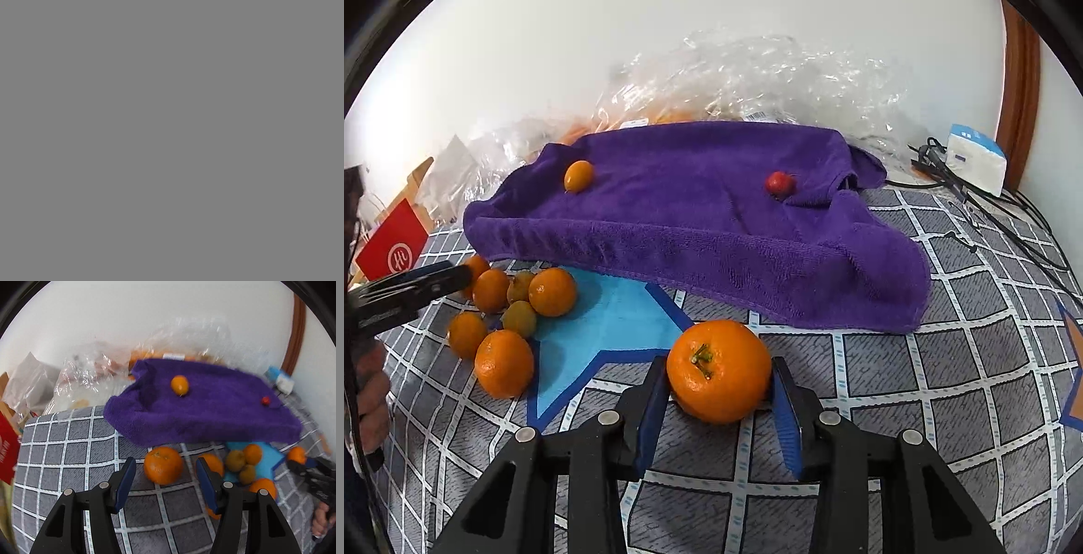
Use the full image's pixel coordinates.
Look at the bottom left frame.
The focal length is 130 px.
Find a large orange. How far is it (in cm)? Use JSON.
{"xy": [163, 465], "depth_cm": 11.7}
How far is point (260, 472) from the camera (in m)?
0.140
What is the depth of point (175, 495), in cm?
12.3
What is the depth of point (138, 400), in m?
0.169
